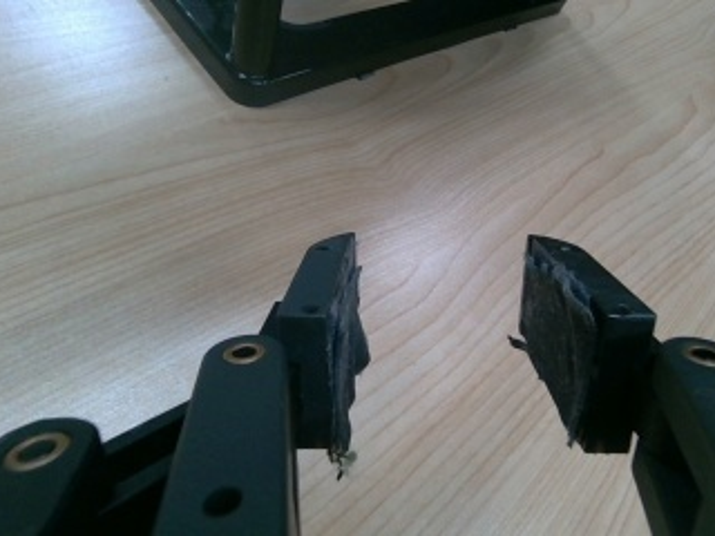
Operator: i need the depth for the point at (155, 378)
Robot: 150 millimeters
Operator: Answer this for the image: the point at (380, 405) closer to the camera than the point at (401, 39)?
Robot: yes
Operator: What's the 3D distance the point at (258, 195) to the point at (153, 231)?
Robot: 40 millimeters
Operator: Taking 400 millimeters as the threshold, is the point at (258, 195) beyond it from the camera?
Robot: no
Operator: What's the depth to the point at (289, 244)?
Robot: 185 millimeters
